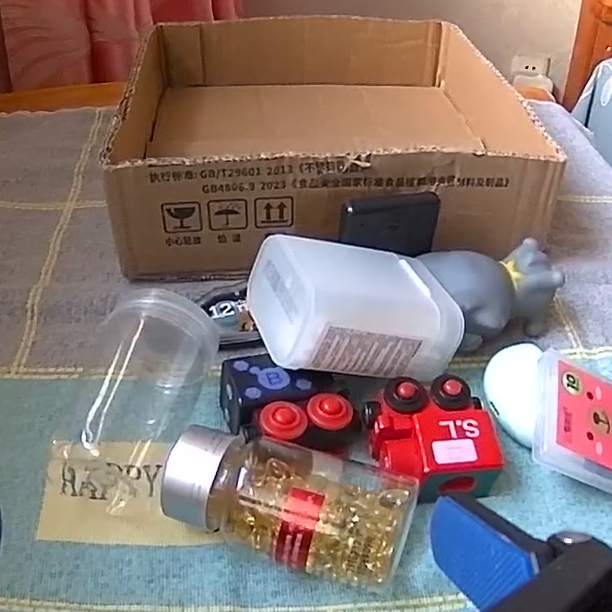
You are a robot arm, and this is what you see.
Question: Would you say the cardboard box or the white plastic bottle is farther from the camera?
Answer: The cardboard box

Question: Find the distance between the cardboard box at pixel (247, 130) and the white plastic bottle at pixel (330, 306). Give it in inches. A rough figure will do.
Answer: ~10 in

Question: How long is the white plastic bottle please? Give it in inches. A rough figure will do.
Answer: ~4 in

